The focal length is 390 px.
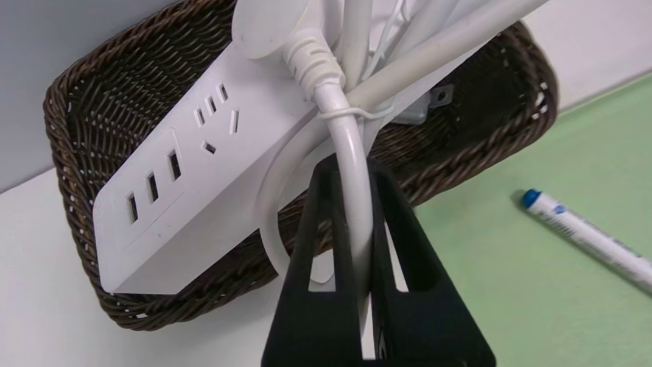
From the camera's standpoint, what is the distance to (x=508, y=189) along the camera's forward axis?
299mm

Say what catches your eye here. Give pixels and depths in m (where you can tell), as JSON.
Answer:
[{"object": "brown basket", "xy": [86, 97], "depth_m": 0.283}, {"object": "power strip", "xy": [196, 164]}]

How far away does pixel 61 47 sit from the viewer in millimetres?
270

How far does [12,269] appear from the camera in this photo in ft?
1.191

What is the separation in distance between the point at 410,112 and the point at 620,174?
156mm

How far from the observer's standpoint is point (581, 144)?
0.298 metres

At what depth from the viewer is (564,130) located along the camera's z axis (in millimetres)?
302

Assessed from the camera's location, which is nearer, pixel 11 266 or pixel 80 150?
pixel 80 150

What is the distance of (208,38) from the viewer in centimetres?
29.1

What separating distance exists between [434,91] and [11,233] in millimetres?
416

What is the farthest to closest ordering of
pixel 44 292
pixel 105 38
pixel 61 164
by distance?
1. pixel 44 292
2. pixel 105 38
3. pixel 61 164

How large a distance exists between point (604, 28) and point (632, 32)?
20 mm

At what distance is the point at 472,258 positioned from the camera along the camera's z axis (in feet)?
0.954

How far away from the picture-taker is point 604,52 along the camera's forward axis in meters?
0.320

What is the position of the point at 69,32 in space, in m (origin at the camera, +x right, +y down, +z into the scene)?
(-0.177, -0.104, 0.262)

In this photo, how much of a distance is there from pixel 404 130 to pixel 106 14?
23.4cm

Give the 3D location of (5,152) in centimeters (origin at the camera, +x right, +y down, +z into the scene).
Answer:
(-28.9, -2.8, 34.1)
